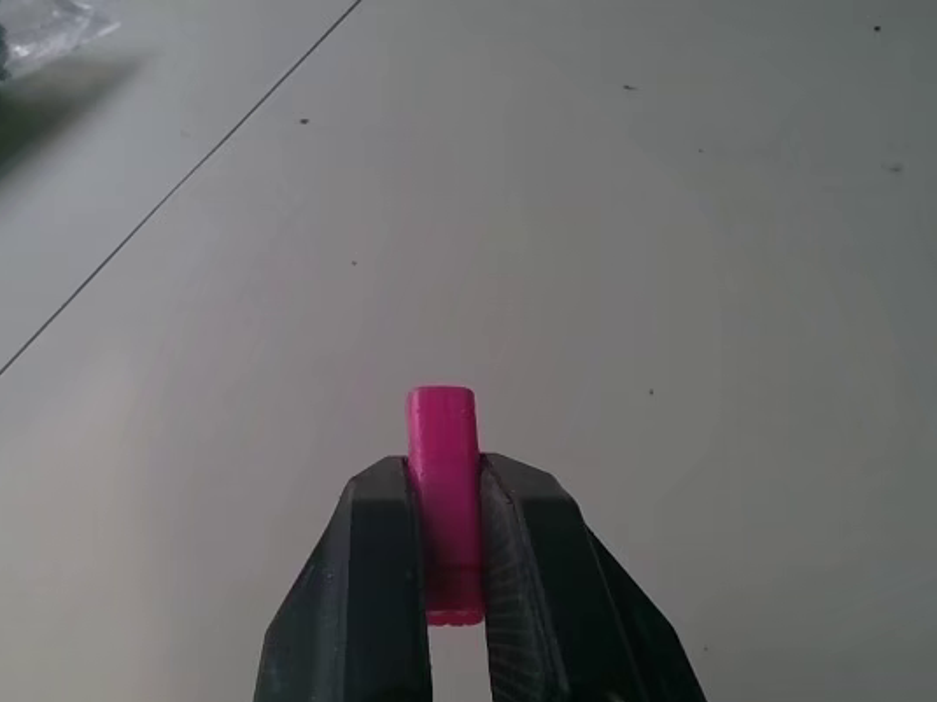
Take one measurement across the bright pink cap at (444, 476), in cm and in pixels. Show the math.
Physical size ≈ 3.3 cm
Endpoints: (441, 387), (449, 623)
Size in pixels = √((449 - 441)² + (623 - 387)²) = 236 px
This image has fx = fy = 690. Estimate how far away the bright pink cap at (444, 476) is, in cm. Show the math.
Distance = focal length · physical size / size in pixels = 690 · 3.3 / 236 = 9.6 cm
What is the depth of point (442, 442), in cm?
9.4
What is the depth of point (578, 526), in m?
0.073
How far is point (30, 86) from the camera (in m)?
0.279
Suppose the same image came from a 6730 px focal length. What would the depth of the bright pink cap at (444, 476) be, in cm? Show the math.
Distance = focal length · physical size / size in pixels = 6730 · 3.3 / 236 = 94.1 cm
